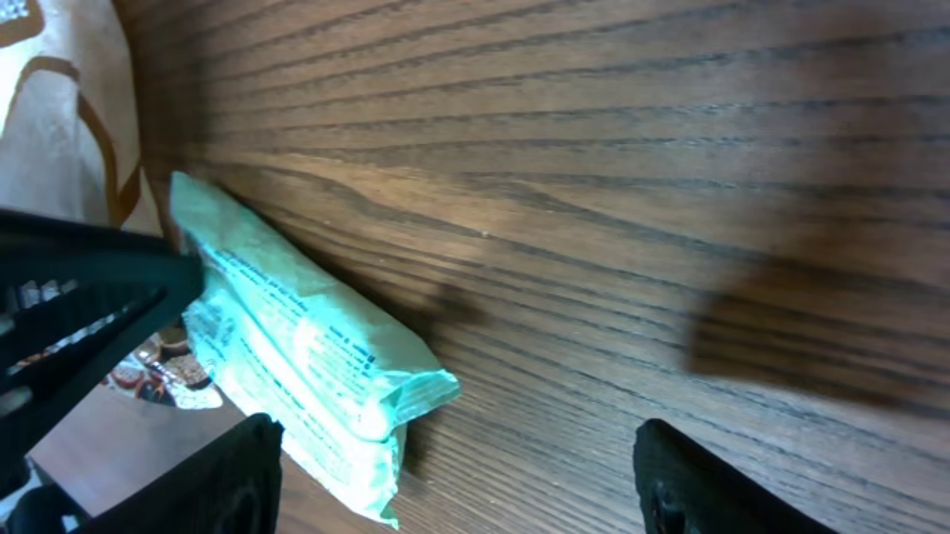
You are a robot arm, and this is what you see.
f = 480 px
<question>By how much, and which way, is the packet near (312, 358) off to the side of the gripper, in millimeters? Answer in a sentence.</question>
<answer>Compared with the fingertips, the packet near (312, 358) sits off to the side by 45 millimeters left.</answer>
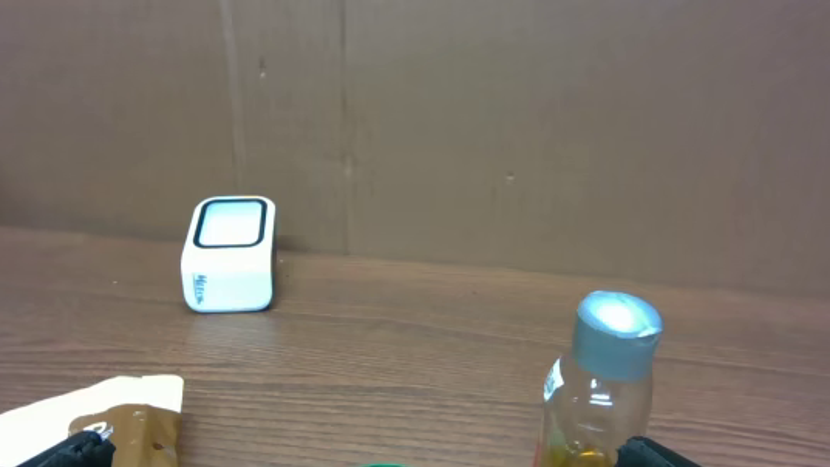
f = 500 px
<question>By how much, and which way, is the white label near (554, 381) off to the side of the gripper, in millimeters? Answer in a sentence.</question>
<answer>Compared with the fingertips, the white label near (554, 381) sits off to the side by 77 millimeters right.</answer>
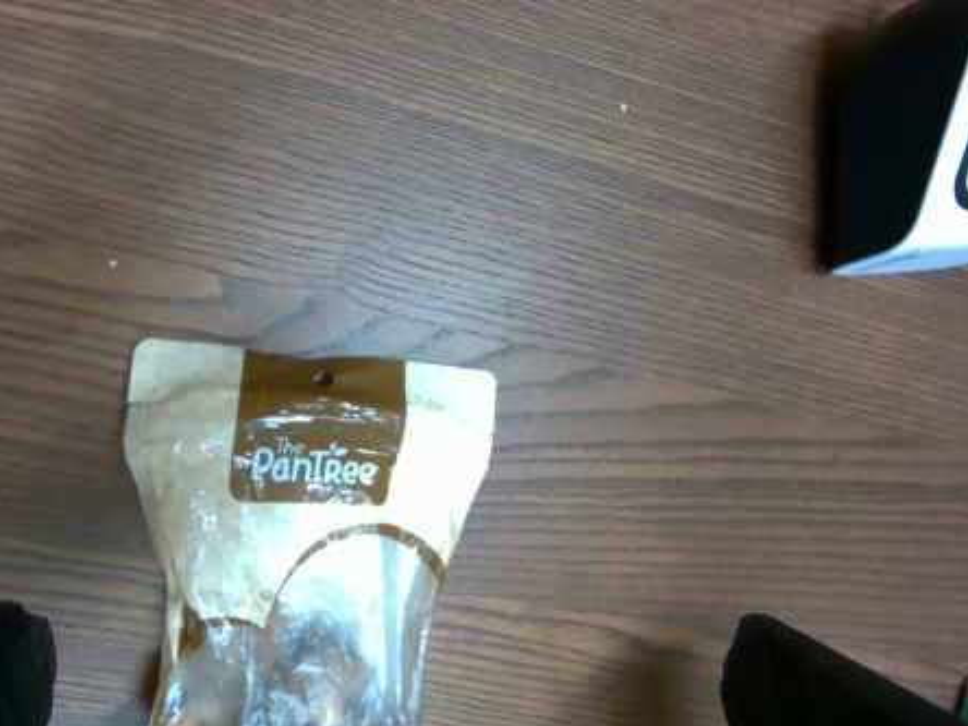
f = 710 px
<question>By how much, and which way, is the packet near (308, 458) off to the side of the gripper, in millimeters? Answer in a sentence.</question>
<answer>Compared with the fingertips, the packet near (308, 458) sits off to the side by 29 millimeters left.</answer>
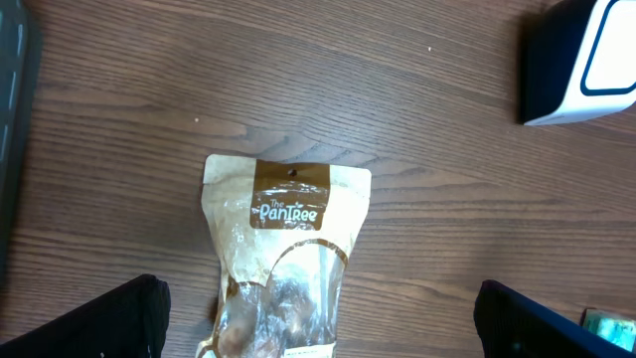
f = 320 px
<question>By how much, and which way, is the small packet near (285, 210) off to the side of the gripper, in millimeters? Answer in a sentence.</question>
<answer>Compared with the fingertips, the small packet near (285, 210) sits off to the side by 29 millimeters left.</answer>
